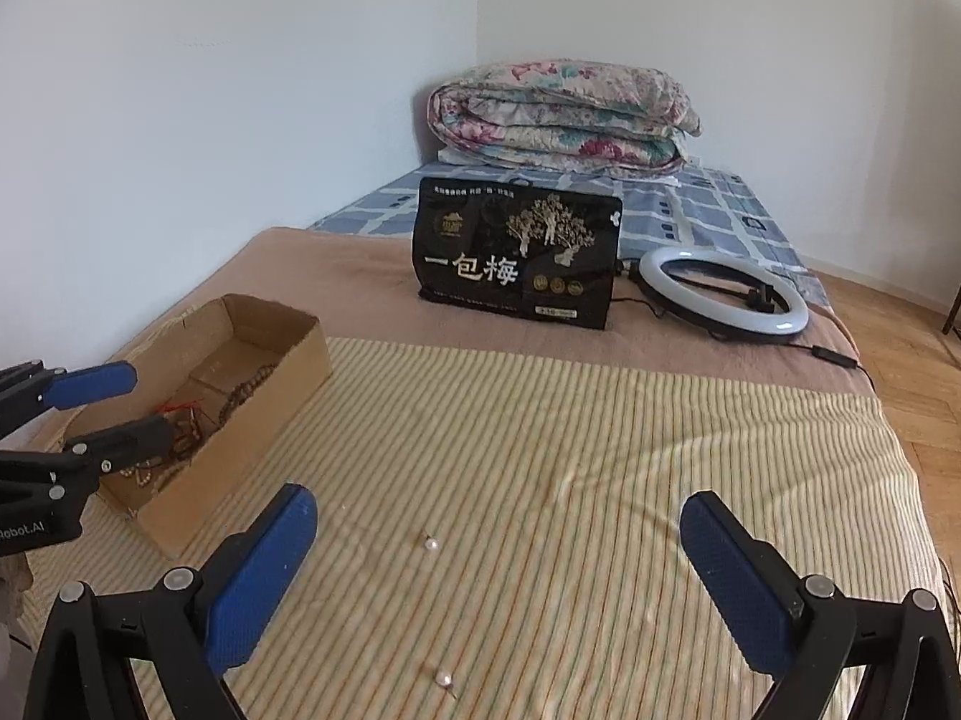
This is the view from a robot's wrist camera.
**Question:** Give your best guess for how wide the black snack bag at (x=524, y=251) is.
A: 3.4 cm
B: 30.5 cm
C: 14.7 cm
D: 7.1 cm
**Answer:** C: 14.7 cm

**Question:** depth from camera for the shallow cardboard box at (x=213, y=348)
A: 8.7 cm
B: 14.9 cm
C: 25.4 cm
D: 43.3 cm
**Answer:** D: 43.3 cm

